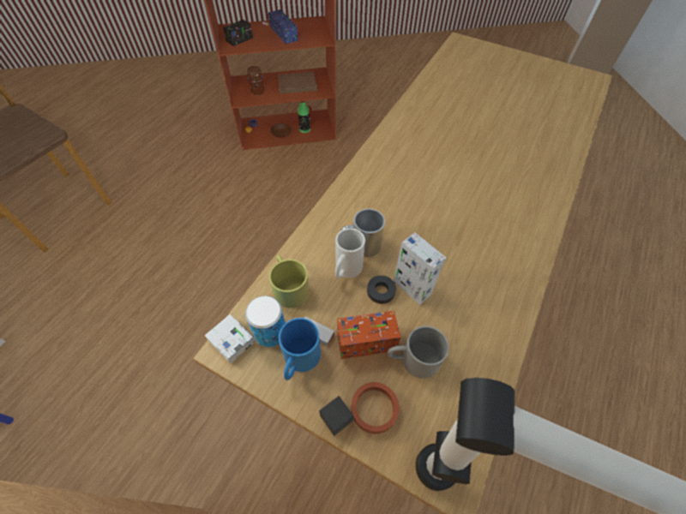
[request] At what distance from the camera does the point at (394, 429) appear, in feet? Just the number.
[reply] 2.6
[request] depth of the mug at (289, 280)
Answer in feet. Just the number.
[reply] 3.2
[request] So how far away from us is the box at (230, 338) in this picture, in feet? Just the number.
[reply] 2.9
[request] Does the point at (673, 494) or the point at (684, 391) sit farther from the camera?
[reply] point at (684, 391)
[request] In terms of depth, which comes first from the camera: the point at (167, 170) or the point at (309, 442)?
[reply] point at (309, 442)
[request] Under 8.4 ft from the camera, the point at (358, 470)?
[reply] Yes
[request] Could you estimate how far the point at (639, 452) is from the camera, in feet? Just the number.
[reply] 5.0
